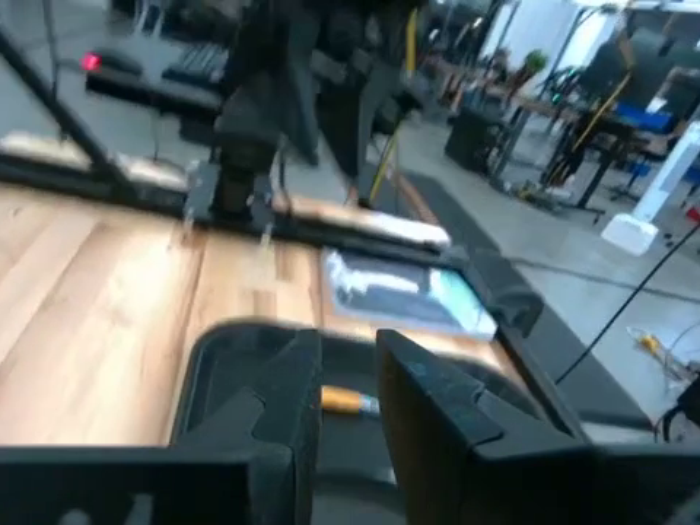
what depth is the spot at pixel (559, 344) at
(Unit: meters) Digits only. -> 2.452
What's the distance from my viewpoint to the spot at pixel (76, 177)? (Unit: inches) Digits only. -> 24.2
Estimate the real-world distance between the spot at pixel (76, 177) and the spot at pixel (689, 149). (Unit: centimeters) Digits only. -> 446.0
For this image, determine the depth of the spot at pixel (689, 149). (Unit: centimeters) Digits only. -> 384.8
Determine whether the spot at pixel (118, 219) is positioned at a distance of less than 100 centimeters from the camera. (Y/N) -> Y
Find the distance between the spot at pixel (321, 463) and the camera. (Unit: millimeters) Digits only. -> 380
